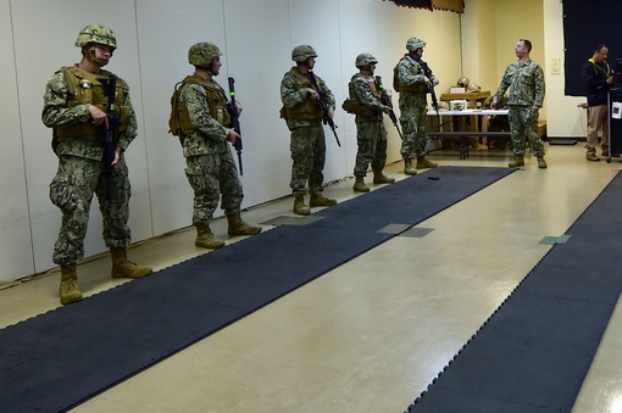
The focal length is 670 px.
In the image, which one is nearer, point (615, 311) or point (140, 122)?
point (615, 311)

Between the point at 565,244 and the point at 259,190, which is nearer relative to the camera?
the point at 565,244

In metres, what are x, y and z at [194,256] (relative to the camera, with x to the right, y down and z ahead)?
(-0.88, 0.38, 5.35)

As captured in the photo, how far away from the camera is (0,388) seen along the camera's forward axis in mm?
3229

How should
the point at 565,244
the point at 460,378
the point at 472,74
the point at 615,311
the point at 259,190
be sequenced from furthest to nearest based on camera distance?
1. the point at 472,74
2. the point at 259,190
3. the point at 565,244
4. the point at 615,311
5. the point at 460,378

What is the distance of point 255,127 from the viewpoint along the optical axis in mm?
7253

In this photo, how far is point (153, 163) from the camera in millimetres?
6068

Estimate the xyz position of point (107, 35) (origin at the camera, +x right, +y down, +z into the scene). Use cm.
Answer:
(-133, -114, 457)

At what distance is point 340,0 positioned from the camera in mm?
8730

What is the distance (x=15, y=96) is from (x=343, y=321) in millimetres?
2902

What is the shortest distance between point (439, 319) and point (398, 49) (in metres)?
7.26

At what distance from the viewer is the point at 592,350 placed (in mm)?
3045

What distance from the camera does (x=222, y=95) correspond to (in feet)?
18.6

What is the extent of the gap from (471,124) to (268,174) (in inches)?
194

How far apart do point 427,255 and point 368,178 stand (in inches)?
163

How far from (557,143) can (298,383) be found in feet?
32.1

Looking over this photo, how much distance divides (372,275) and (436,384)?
5.44 ft

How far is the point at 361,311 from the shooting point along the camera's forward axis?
3.86 meters

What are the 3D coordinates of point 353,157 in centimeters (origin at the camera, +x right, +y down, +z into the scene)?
(59, -67, 917)

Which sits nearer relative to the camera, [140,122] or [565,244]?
[565,244]

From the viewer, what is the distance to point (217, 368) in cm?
327

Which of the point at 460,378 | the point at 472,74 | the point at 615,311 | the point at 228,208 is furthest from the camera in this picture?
the point at 472,74

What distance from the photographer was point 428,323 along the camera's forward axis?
11.8ft
